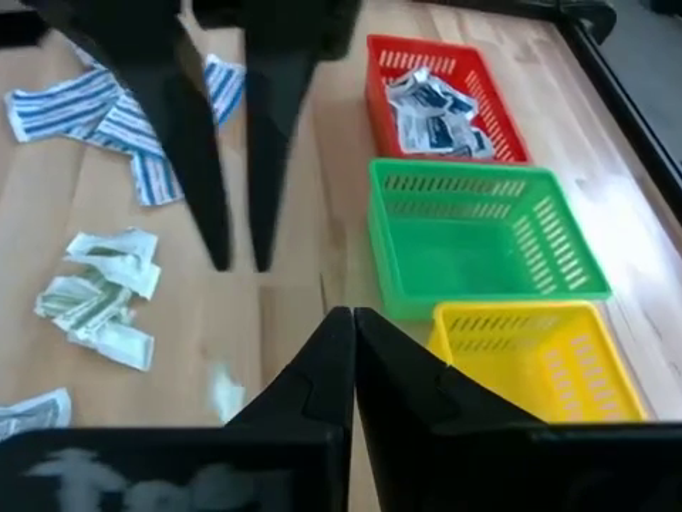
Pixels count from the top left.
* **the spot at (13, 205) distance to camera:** 31 cm.
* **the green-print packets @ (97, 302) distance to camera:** 28 cm.
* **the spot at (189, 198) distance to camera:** 12 cm.
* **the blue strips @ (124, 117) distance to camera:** 36 cm.
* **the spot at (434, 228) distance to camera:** 38 cm.
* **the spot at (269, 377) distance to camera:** 28 cm.
